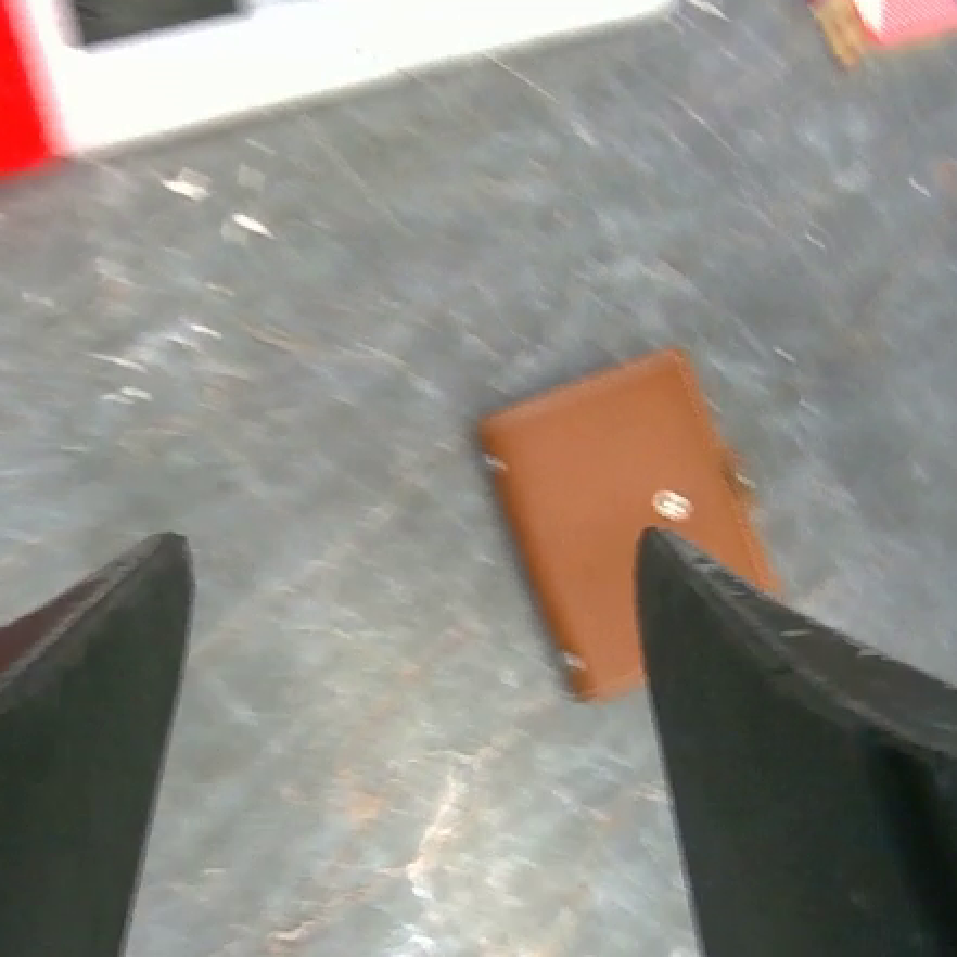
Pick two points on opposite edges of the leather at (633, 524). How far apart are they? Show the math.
Actual span ≈ 8.3 cm
Edge pixels: (525, 566), (742, 483)
Apparent span = sqrt((742 - 525)^2 + (566 - 483)^2) = 232 px
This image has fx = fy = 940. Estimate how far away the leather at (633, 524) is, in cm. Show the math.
Distance = focal length * actual span / apparent span = 940 * 8.3 / 232 = 33.6 cm
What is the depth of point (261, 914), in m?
0.28
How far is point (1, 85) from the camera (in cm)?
26.1
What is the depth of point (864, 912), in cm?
7.3
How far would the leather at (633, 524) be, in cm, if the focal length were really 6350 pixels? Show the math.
Distance = focal length * actual span / apparent span = 6350 * 8.3 / 232 = 227.2 cm
